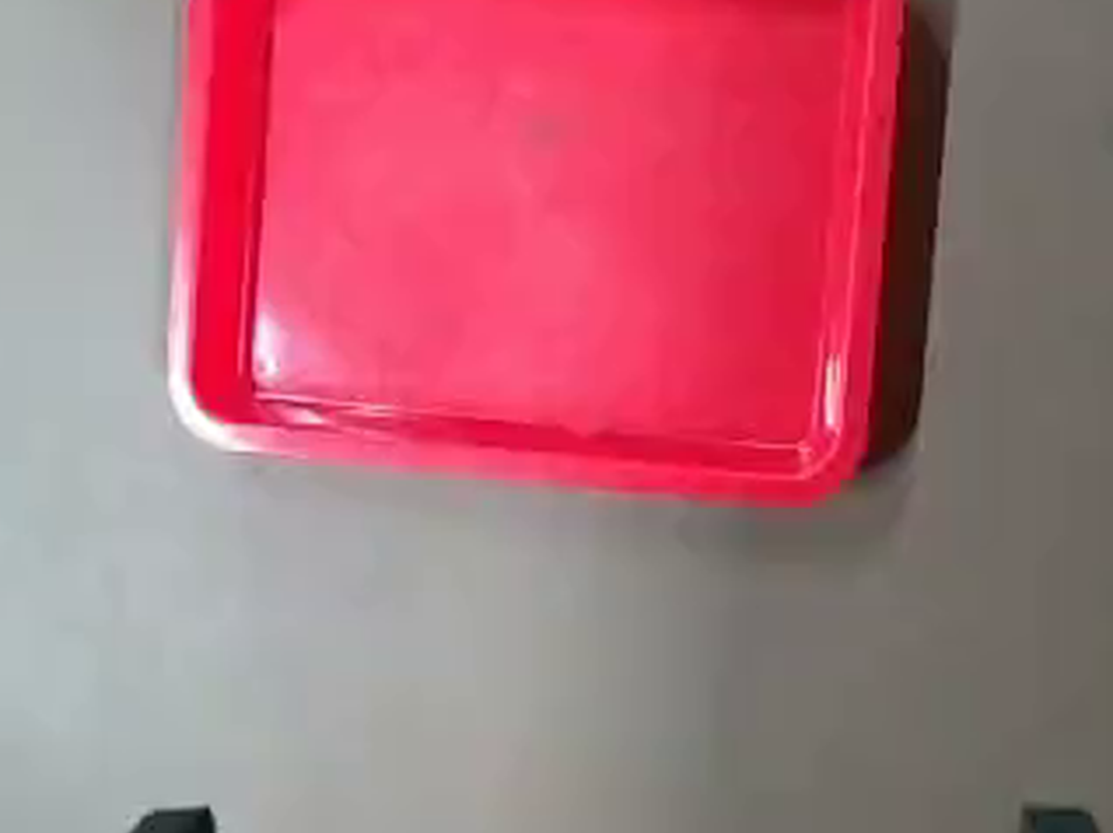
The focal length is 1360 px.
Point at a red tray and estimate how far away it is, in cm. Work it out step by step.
Location: (533, 162)
Opposite edges: (182, 165), (884, 212)
Size in pixels = √((884 - 182)² + (212 - 165)²) = 704 px
Real size ≈ 32.9 cm
Distance = focal length · real size / size in pixels = 1360 · 32.9 / 704 = 63.6 cm
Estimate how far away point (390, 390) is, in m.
0.659
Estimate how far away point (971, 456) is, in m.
0.625
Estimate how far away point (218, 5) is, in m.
0.635
